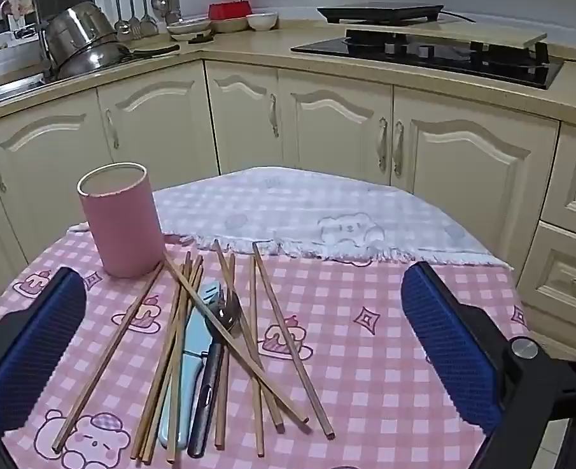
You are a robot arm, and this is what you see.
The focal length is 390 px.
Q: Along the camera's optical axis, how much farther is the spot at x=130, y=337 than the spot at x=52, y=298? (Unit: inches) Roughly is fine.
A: ~10 in
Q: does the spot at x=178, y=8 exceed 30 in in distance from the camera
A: Yes
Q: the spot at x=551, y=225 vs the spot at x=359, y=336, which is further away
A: The spot at x=551, y=225
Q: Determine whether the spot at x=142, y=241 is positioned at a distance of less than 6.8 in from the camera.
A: No
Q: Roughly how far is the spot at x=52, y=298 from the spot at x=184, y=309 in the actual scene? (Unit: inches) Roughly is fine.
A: ~12 in
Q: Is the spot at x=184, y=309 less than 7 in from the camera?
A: No
